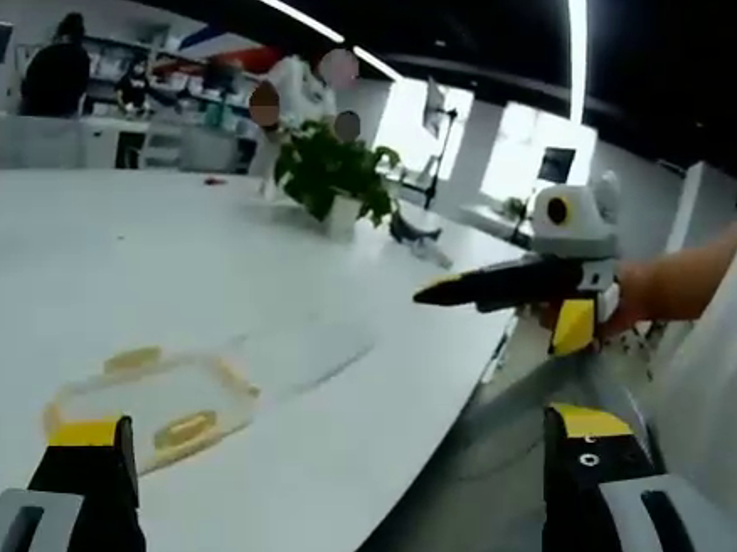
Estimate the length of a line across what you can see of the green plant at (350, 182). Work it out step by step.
Physical size: about 32.3 cm
Edge pixels: (279, 152), (391, 199)
Size in pixels = sqrt((391 - 279)^2 + (199 - 152)^2) = 121 px
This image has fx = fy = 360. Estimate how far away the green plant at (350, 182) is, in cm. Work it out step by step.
Distance from the camera = focal length * physical size / size in pixels = 360 * 32.3 / 121 = 96.1 cm
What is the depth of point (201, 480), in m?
0.22
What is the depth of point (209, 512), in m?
0.19
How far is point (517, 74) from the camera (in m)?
4.11
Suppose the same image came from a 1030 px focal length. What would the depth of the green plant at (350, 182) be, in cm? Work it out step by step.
Distance from the camera = focal length * physical size / size in pixels = 1030 * 32.3 / 121 = 275.0 cm
